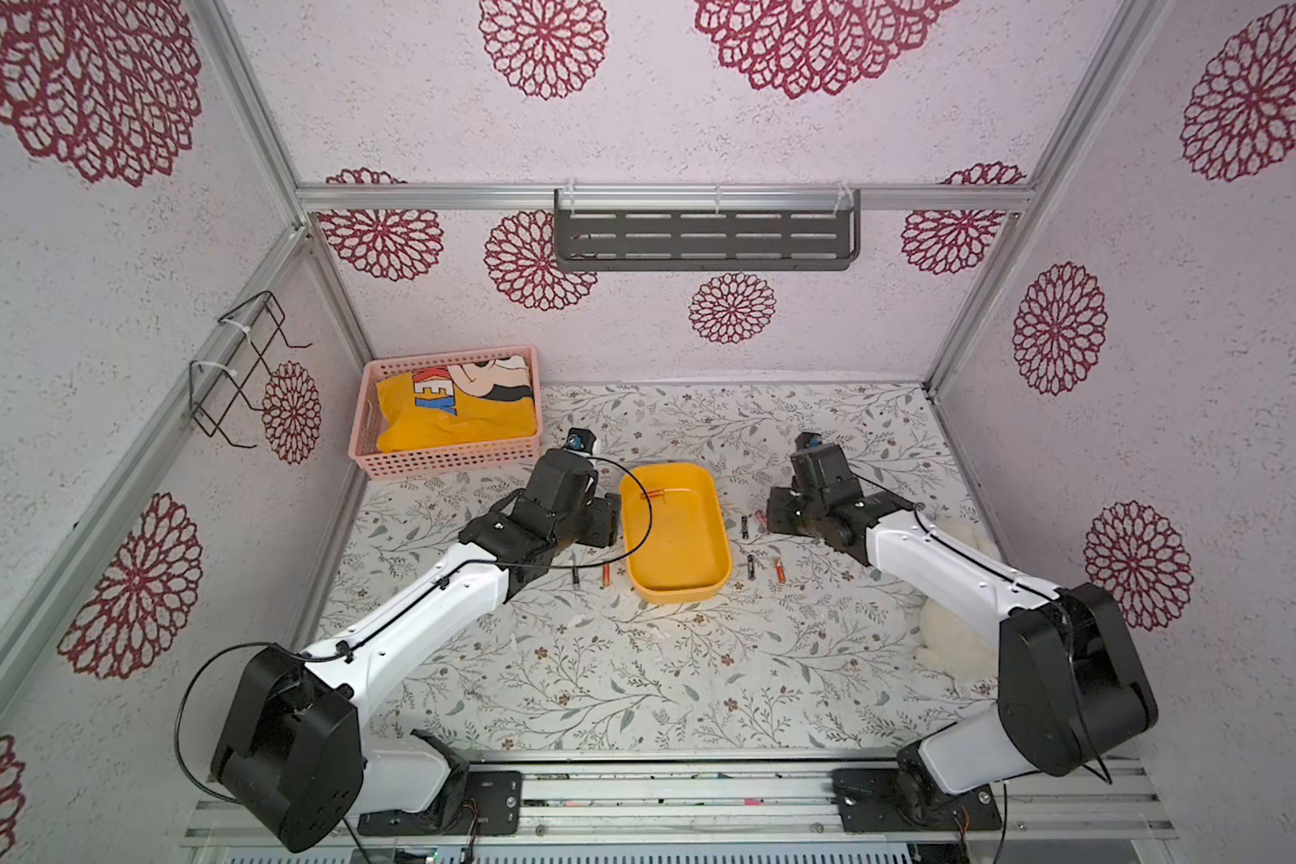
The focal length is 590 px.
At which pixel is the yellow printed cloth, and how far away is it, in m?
(489, 395), 1.131 m
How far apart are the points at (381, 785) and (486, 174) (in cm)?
84.2
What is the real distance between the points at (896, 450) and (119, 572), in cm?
118.8
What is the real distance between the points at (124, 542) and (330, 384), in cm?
48.9
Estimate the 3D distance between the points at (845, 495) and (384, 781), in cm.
57.0
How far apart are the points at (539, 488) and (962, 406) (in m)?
1.003
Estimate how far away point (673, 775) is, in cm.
78.9
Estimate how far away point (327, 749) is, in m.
0.404
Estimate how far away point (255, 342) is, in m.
0.822
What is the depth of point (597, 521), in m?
0.746
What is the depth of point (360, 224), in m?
0.998
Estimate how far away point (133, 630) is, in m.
0.665
